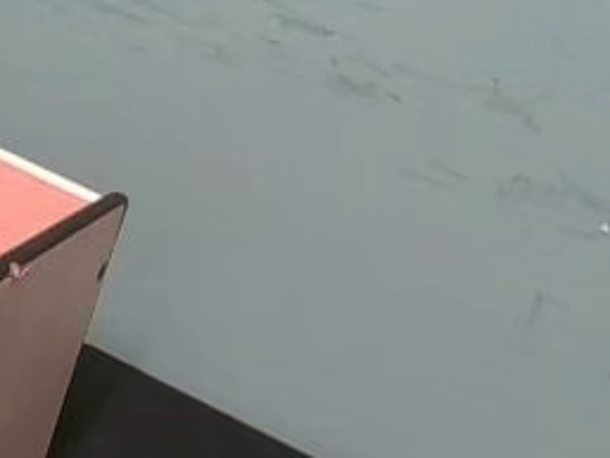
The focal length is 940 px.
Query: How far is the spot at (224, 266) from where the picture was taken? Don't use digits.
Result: Forty-four centimetres.
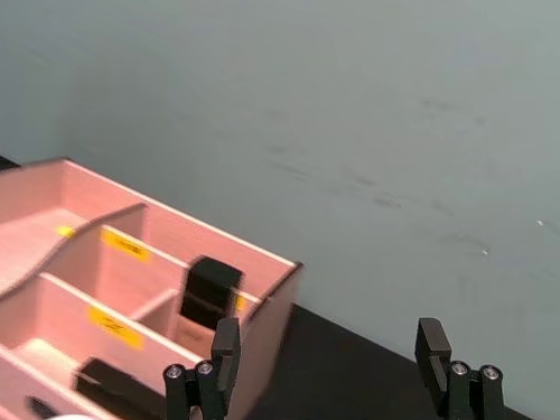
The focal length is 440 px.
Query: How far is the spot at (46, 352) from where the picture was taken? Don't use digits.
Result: Thirty-six centimetres.
